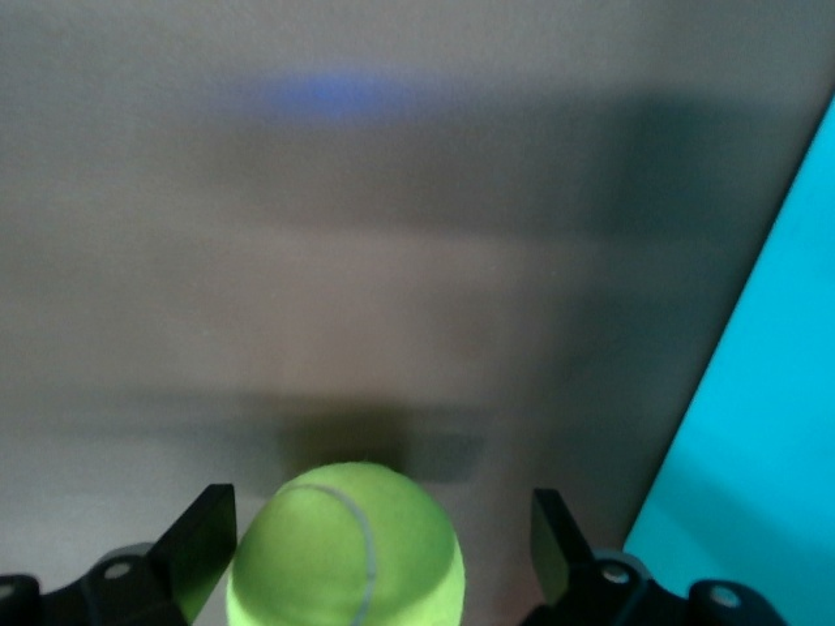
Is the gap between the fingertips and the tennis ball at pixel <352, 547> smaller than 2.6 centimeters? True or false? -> false
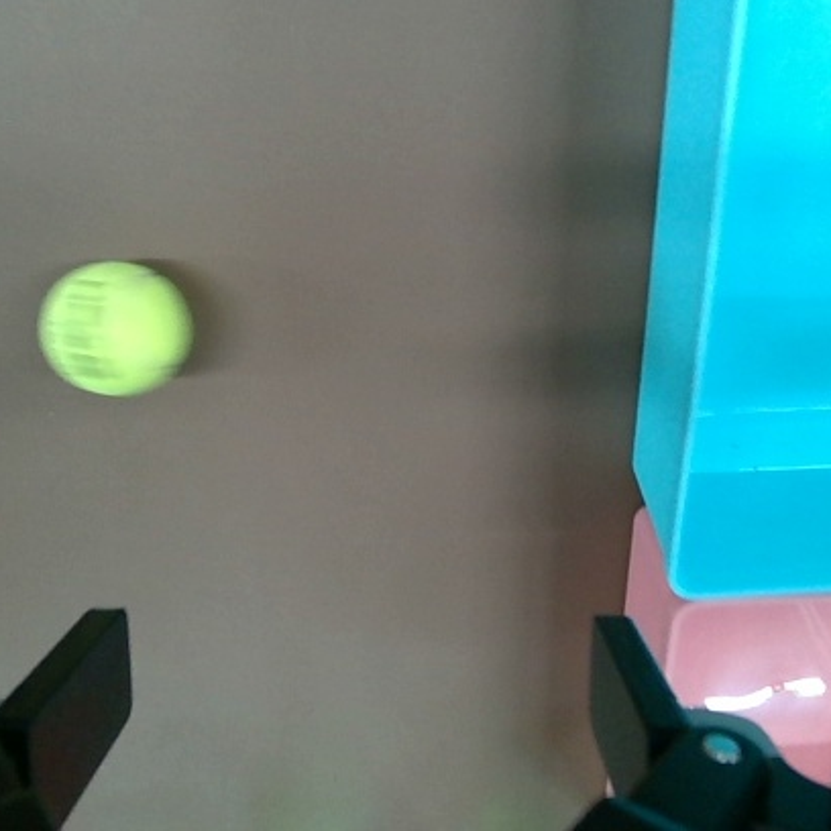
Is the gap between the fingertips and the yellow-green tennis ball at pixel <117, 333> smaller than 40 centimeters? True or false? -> true
